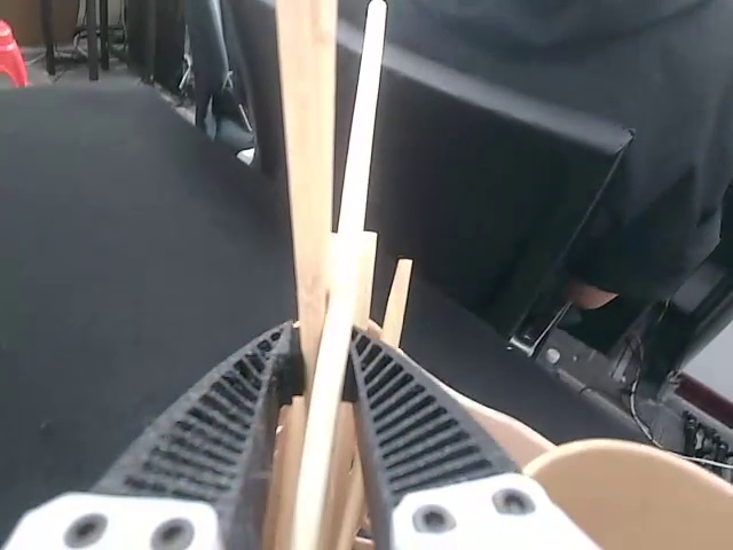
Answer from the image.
The range from the camera to the spot at pixel (501, 112) is 305 mm.
The range from the camera to the spot at pixel (638, 414) is 1254 mm.
The range from the camera to the spot at pixel (63, 37) is 1016 mm.
The range from the camera to the spot at pixel (230, 136) is 723 mm.
